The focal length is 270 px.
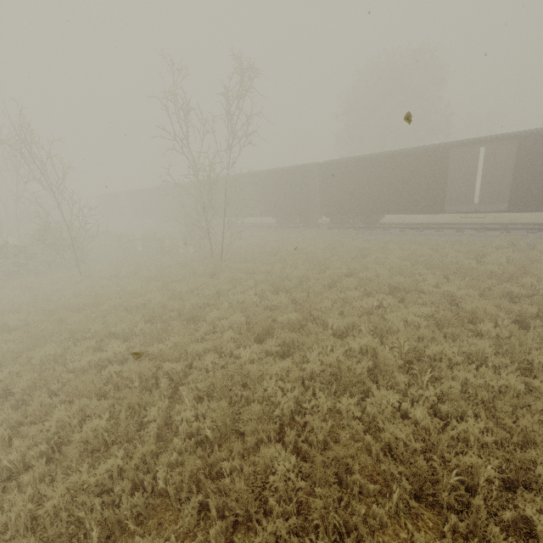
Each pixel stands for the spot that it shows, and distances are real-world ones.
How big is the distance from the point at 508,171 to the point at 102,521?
22.4m

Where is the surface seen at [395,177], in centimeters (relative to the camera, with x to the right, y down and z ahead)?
(761, -574, 1662)

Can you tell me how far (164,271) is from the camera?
1412 centimetres

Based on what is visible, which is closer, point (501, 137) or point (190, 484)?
point (190, 484)

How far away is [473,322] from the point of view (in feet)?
24.7

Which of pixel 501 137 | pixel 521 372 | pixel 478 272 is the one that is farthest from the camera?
pixel 501 137

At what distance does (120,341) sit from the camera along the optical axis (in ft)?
27.8

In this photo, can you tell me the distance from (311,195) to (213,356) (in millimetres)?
17005

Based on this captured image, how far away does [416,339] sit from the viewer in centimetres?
686

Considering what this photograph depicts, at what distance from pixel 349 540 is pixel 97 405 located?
4.97 metres

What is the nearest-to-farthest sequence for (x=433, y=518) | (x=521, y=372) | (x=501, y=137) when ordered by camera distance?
(x=433, y=518) → (x=521, y=372) → (x=501, y=137)

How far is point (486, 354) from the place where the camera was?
5668mm

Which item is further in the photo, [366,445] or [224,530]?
[366,445]

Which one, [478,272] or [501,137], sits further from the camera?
[501,137]

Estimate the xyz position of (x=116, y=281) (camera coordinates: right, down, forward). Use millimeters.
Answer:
(-8167, 515, 14320)

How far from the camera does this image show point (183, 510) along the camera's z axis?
3.60 metres

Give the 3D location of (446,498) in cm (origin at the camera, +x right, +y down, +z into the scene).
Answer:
(234, 303, 363)

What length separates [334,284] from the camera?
11.3 metres

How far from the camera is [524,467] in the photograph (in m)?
3.63

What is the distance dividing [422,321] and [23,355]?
11.4 m
